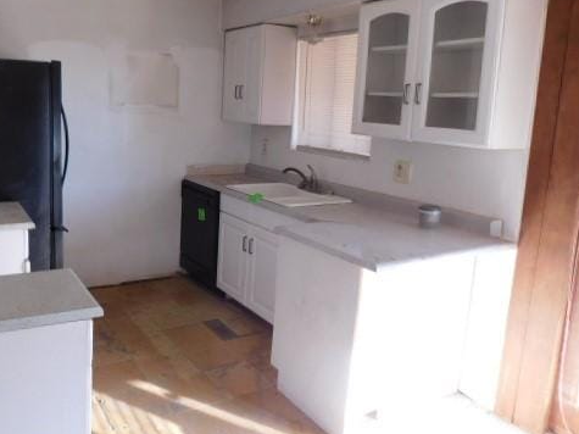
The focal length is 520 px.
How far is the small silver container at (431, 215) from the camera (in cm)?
250.8
